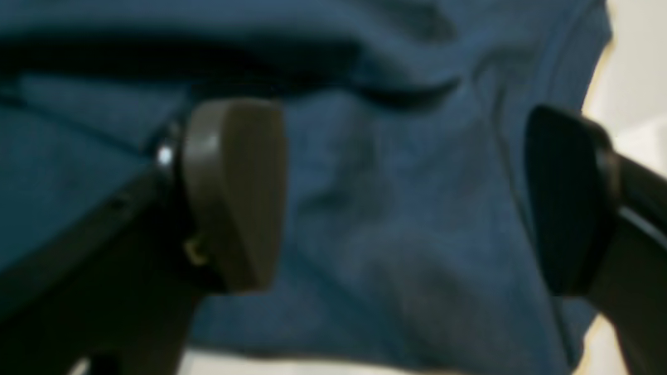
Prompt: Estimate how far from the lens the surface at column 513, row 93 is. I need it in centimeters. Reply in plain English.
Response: The estimated depth of the surface at column 513, row 93 from the camera is 20.6 centimeters.

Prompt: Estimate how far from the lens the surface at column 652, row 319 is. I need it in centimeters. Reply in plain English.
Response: The estimated depth of the surface at column 652, row 319 from the camera is 6.5 centimeters.

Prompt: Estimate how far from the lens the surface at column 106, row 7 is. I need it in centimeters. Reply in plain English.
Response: The estimated depth of the surface at column 106, row 7 from the camera is 20.0 centimeters.

